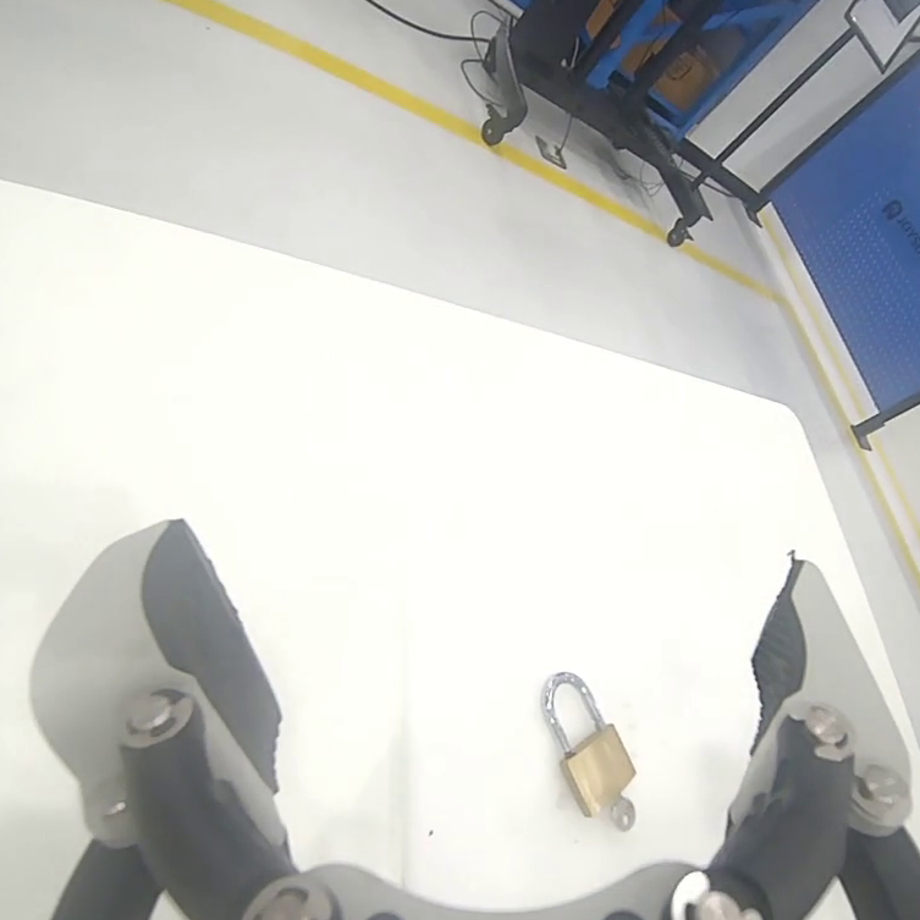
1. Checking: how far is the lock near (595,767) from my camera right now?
About 33.6 centimetres
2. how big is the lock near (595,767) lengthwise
About 9.9 centimetres
